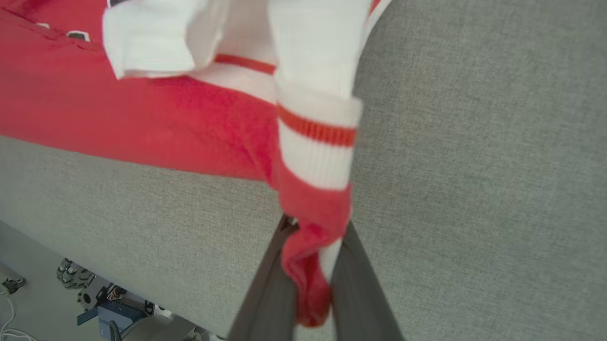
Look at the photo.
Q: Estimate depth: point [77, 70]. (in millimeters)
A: About 169 mm.
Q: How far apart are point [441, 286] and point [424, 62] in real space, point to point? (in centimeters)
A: Around 13.2 cm, point to point.
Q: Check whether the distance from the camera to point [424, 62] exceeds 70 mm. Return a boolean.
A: true
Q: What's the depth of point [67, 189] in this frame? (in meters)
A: It's about 0.213 m away.
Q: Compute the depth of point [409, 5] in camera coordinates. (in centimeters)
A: Roughly 13.6 cm from the viewpoint.
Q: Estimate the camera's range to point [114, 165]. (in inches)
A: About 7.6 in.
